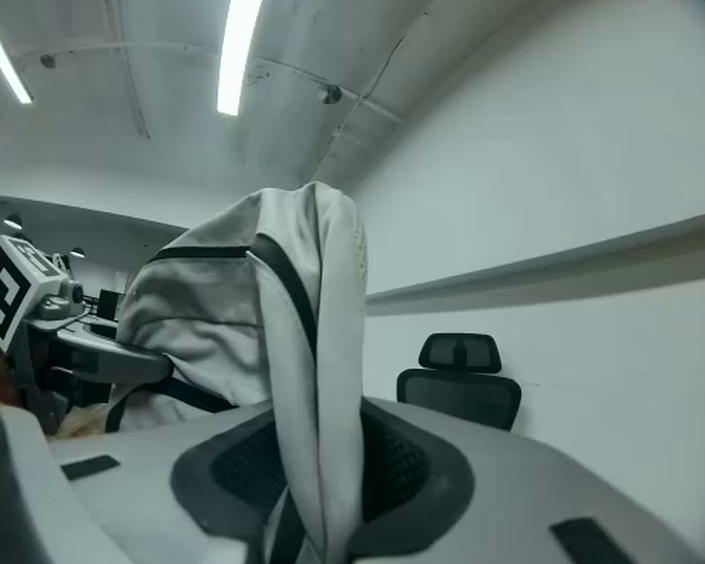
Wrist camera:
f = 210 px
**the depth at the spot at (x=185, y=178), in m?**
2.10m

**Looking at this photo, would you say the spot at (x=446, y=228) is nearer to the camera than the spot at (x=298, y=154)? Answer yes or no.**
Yes

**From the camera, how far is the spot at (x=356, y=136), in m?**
1.88m

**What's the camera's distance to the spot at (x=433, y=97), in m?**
1.32m

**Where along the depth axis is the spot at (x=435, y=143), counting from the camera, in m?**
1.28m

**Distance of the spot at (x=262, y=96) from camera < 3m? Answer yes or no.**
Yes

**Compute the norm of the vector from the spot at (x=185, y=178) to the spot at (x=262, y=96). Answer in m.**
1.45m

